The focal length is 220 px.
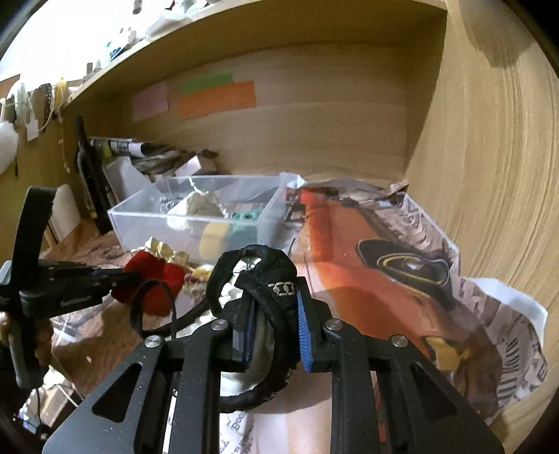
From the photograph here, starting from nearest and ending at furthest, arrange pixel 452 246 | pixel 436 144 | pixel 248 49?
1. pixel 452 246
2. pixel 436 144
3. pixel 248 49

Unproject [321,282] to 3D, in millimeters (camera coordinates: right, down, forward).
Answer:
(52, 55, 226)

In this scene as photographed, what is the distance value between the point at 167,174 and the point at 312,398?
48.5cm

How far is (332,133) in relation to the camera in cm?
39.6

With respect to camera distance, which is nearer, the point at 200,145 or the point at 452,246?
the point at 452,246

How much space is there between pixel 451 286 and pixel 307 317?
224mm

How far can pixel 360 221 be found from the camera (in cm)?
34.2

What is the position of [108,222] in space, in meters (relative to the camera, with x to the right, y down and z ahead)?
(-0.379, -0.019, 0.386)

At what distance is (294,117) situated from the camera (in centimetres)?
39.9

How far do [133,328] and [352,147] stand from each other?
0.469 meters

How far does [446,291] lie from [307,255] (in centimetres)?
18.9

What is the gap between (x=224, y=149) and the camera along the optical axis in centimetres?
47.3

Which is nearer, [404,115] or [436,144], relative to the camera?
[436,144]

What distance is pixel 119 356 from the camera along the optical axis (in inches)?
5.53

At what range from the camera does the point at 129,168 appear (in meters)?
0.395

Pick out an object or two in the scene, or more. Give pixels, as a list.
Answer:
- shelf board (244, 31)

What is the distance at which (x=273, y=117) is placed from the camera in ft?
1.342

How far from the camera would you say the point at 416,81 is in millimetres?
243
